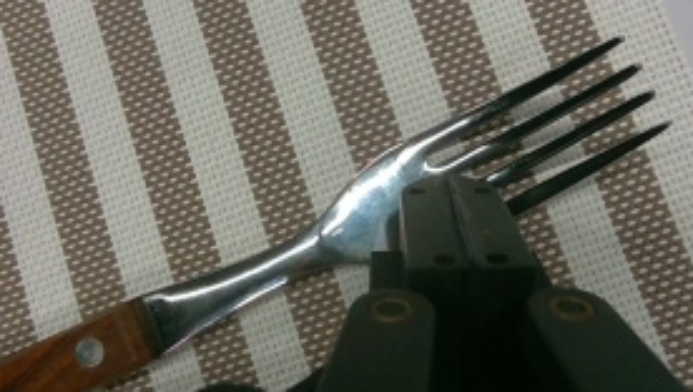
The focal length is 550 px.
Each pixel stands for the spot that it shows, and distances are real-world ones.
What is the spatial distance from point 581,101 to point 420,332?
7.7cm

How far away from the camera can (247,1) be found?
131 mm

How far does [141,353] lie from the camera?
0.13m

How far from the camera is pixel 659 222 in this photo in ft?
0.37

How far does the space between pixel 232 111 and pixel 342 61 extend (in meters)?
0.03

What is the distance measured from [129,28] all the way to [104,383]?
8.1 centimetres

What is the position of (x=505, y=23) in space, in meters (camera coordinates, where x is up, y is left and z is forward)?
(0.040, -0.037, 0.122)

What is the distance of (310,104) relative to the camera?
0.411 feet

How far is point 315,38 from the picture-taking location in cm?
12.7

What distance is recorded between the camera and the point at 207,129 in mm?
128

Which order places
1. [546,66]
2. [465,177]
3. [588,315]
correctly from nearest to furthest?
[588,315] → [465,177] → [546,66]

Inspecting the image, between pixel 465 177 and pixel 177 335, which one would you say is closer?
pixel 465 177

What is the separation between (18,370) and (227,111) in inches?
2.90

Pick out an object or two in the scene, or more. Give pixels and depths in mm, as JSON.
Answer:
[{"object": "wooden-handled fork", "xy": [372, 214], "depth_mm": 108}, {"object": "striped placemat", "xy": [184, 43], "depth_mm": 131}]

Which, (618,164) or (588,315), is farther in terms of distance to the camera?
(618,164)

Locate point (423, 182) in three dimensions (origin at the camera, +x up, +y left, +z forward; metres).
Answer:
(0.003, -0.014, 0.099)

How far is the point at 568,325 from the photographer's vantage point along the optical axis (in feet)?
0.21

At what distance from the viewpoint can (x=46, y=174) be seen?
0.13m
